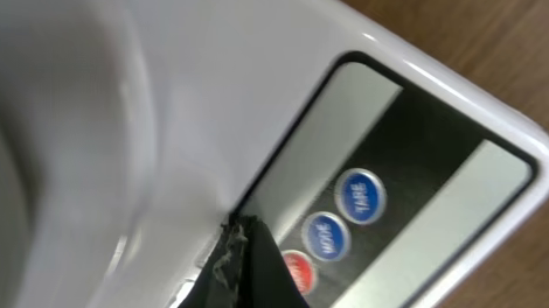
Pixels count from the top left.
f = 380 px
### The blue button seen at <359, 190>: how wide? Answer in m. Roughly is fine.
0.01 m

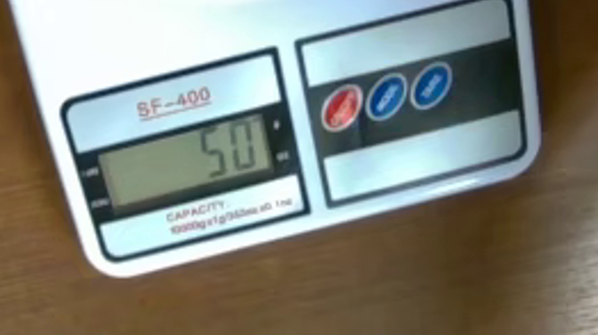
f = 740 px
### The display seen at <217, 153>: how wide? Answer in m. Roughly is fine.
0.02 m

